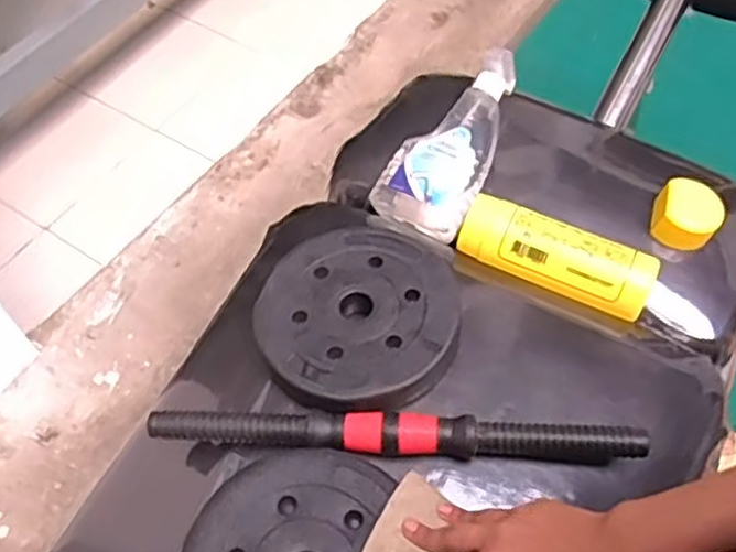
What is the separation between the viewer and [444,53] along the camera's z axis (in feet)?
5.627

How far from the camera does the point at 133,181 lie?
1943mm

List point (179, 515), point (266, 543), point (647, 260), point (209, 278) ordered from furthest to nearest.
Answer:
point (209, 278)
point (179, 515)
point (647, 260)
point (266, 543)

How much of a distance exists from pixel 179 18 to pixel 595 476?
1947 millimetres

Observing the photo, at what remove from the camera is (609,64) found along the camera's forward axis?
1649mm

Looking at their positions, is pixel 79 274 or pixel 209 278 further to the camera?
pixel 79 274

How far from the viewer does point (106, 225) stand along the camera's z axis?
1855 millimetres

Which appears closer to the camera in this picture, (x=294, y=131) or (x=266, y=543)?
(x=266, y=543)

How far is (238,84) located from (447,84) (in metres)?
1.368

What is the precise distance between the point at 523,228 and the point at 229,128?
5.339 feet

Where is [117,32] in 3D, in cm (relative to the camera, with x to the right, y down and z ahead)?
(-68.5, -66.6, 213.0)

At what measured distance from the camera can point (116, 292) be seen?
55.50 inches

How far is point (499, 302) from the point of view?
73.3 centimetres

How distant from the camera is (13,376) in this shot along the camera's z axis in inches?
51.46

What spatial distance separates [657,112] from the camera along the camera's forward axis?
70.35 inches

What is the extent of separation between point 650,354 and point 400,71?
3.694 ft

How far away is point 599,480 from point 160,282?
0.988m

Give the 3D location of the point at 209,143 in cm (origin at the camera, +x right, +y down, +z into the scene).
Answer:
(-44.4, -37.2, 218.8)

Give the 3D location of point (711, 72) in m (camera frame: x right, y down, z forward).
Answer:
(0.761, -0.452, 1.725)

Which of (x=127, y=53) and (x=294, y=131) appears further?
(x=127, y=53)

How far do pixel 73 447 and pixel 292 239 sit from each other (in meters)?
0.698

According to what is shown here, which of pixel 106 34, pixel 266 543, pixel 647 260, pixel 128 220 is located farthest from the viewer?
pixel 106 34

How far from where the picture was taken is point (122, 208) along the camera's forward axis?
189.3 cm
